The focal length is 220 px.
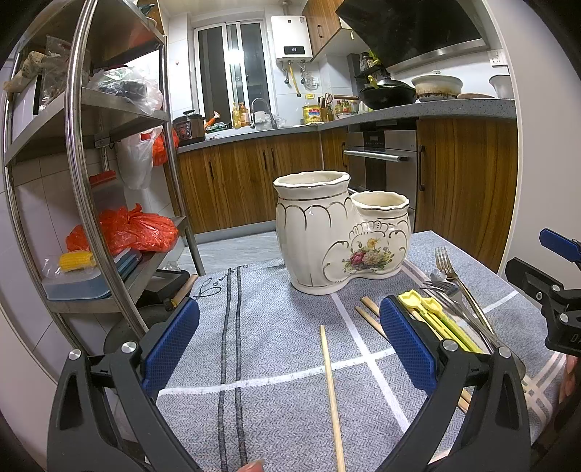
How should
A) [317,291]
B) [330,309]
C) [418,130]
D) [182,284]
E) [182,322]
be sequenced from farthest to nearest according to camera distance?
[182,284] > [418,130] > [317,291] > [330,309] > [182,322]

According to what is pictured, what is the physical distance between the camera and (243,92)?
1928 millimetres

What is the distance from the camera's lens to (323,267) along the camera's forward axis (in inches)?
9.24

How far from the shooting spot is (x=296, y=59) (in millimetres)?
1654

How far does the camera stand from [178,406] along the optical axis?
0.428ft

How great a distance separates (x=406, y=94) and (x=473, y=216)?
85.7 cm

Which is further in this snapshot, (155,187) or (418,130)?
(155,187)

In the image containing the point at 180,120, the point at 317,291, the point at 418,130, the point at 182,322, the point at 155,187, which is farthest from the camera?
the point at 180,120

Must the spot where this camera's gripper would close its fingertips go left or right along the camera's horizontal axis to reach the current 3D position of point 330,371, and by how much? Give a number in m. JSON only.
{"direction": "right", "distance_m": 0.036}

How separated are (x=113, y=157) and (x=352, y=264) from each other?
1.114 m

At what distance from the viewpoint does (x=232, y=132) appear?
191.5cm

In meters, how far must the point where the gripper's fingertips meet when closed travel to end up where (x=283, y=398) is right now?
0.091

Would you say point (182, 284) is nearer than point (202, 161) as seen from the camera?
Yes

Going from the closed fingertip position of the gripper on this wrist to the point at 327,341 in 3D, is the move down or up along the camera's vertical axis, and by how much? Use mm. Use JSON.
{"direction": "down", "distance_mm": 63}

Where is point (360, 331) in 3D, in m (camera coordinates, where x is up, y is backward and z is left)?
(-0.092, -0.200, -0.072)

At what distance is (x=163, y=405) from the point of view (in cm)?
13.0

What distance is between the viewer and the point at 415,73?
3.254 feet

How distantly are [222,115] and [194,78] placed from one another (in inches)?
20.94

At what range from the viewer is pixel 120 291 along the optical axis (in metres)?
0.351

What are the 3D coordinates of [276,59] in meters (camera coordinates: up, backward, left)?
(1.705, -1.633, 0.114)

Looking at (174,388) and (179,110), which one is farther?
(179,110)

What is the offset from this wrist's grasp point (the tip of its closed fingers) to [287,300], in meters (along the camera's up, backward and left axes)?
(-0.038, -0.129, 0.001)

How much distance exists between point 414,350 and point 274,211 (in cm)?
171.0

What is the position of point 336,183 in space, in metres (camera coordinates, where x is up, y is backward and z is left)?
(0.053, -0.207, -0.046)

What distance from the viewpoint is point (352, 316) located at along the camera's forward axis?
0.221 meters

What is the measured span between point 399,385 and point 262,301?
180 millimetres

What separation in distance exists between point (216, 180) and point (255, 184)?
11.46 inches
